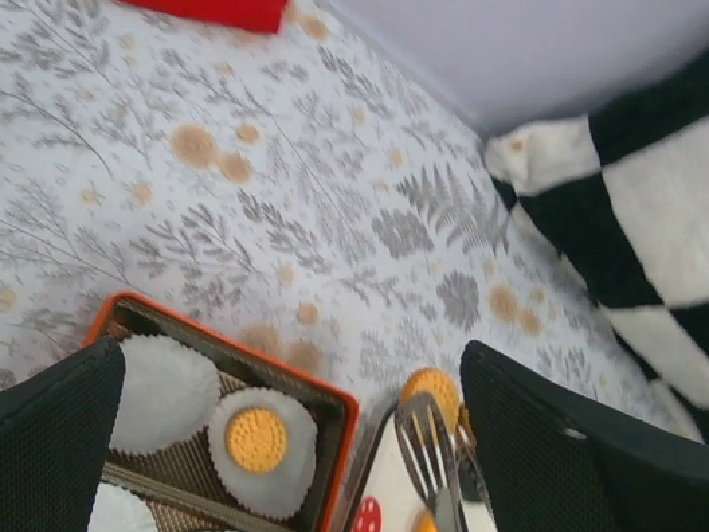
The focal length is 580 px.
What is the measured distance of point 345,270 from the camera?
0.54 metres

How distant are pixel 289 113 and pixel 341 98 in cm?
7.0

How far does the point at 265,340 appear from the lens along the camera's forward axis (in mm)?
472

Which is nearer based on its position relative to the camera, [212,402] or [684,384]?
[212,402]

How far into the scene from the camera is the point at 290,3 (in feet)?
1.98

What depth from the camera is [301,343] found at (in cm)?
48.9

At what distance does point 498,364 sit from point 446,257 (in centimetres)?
48.7

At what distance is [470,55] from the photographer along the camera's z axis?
64.3 centimetres

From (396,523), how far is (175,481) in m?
0.20

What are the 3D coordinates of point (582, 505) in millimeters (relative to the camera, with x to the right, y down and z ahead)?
(34, 36, 89)

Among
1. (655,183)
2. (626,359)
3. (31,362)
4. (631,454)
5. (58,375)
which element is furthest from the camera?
(626,359)

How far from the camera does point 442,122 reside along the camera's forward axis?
67.0cm

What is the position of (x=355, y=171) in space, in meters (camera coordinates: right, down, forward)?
(-0.001, -0.094, 0.580)

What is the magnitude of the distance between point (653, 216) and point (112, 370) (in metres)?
0.54

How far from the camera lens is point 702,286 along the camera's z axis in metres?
0.55

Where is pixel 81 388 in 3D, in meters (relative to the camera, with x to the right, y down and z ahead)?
(-0.057, 0.026, 0.114)

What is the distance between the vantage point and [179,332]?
1.289 feet

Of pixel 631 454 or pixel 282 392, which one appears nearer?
pixel 631 454

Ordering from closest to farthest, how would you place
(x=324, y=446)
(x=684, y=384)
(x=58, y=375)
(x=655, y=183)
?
(x=58, y=375) → (x=324, y=446) → (x=655, y=183) → (x=684, y=384)

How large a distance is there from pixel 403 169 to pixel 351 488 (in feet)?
1.05

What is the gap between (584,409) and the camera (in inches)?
3.97

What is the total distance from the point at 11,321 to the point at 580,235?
53.3cm

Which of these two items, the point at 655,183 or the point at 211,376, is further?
the point at 655,183
